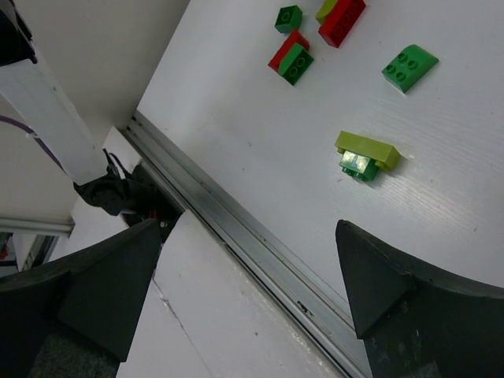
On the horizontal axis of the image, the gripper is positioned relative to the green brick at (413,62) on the left.
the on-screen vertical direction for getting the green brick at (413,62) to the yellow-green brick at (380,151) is down
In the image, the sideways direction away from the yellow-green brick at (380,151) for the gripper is left.
